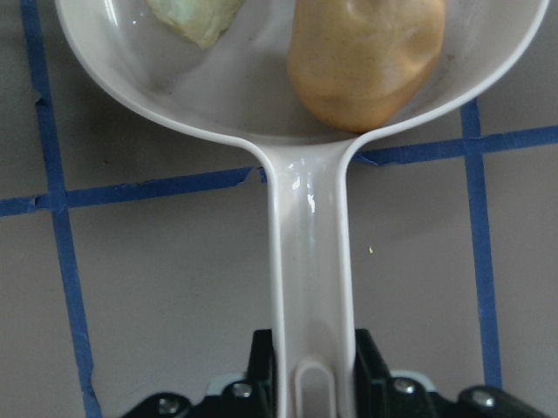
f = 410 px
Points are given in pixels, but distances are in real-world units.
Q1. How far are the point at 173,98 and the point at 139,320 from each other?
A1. 0.129 m.

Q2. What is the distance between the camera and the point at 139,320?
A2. 0.240 m.

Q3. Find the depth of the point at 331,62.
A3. 0.167 m.

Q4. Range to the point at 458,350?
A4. 0.237 m.

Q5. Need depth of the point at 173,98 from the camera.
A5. 0.214 m.

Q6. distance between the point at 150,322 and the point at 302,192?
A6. 0.145 m.

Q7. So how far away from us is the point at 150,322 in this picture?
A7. 0.240 m.

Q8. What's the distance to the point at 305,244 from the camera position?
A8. 0.146 m.

